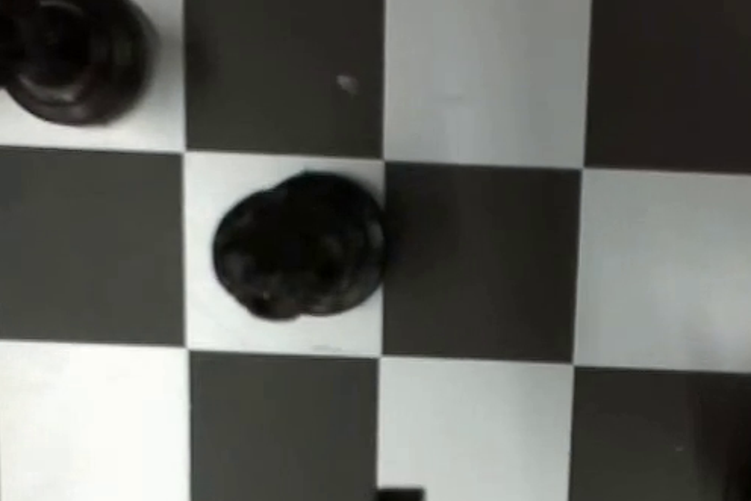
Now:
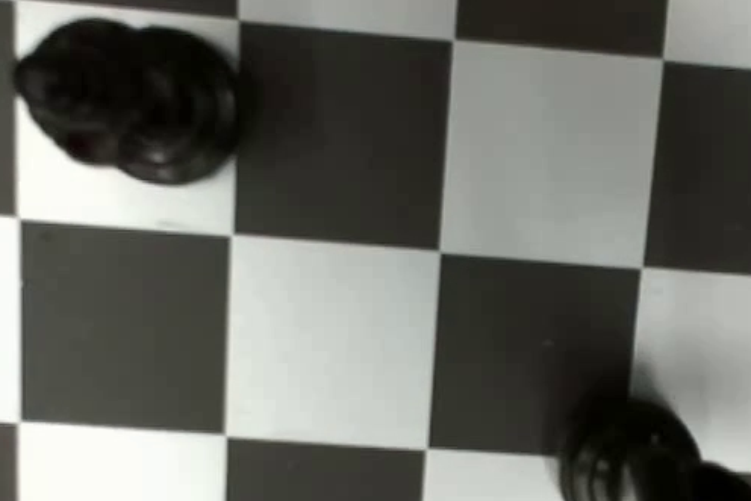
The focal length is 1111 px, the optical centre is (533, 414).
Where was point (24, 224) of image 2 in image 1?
[192, 354]
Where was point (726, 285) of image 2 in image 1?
out of view
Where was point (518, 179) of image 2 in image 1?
[646, 294]
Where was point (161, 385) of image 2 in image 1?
[316, 496]
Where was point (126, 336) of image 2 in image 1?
[285, 452]
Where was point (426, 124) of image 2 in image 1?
[558, 247]
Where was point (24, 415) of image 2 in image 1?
out of view
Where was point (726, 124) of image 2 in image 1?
out of view
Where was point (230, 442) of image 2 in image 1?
out of view
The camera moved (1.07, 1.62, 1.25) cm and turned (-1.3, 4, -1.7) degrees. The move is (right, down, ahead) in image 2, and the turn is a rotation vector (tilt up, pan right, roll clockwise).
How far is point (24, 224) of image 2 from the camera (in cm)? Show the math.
Match in image 1: (192, 354)
Lens distortion: small
With the camera's turn undone = (192, 354) rotated by (1.3, -4, 1.7) degrees = (107, 315)
Shift in y = 315 - 224 = 91 px
Pixels from centre = 315 - 414 = -99 px
Depth = (focal length * move down - pixels from centre * move ahead) / shift = (1111 * 1.62 - (-99) * 1.25) / 91 = (1799.82 - (-123.75)) / 91 = 1923.57 / 91 = 21.1 cm
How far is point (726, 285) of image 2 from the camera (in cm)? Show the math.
Match in image 1: out of view, so can't triangulate
Estimated depth ~ 22.1 cm
